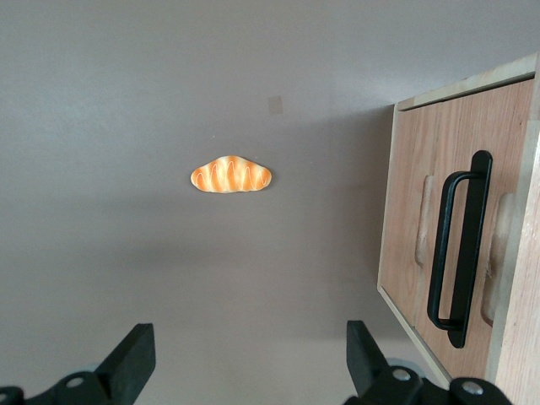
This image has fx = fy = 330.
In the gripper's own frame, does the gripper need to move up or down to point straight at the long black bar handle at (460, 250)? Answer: down
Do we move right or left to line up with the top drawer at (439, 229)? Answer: right
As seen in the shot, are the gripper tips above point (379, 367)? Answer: yes
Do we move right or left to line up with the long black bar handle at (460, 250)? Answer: right
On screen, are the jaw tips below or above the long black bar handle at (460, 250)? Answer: below
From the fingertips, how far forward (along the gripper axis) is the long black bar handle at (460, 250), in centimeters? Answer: 17.7 centimeters
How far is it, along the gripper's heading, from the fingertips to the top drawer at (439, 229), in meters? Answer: 0.174 meters
